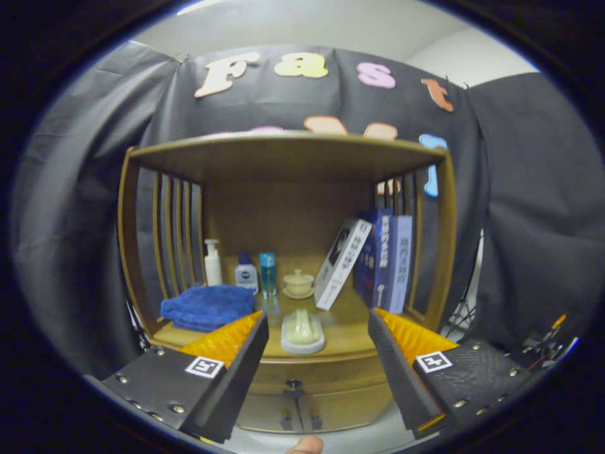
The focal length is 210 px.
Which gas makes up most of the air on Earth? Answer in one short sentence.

Nitrogen makes up most of Earth's air.

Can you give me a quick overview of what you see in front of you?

I see a wooden cabinet with slatted sides, holding a folded blue towel, some bottles, a small lidded pot, a pale dish and a few books. Behind it hangs dark fabric decorated with colourful letters.

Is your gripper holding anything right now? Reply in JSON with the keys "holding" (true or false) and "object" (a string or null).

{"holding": false, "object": null}

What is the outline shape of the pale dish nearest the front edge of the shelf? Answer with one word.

Oval

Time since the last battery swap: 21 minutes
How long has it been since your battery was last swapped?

It has been 21 minutes since my battery was last swapped.

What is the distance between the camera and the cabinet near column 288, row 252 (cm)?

I'd say 61.5 cm.

